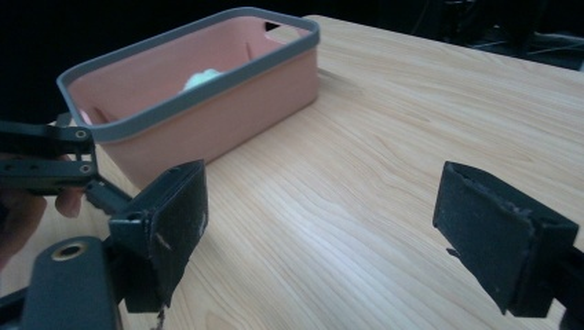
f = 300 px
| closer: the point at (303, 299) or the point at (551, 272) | The point at (551, 272) |
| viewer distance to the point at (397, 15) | 130.1 centimetres |
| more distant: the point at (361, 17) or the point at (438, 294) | The point at (361, 17) |
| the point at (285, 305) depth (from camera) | 20.3 centimetres |
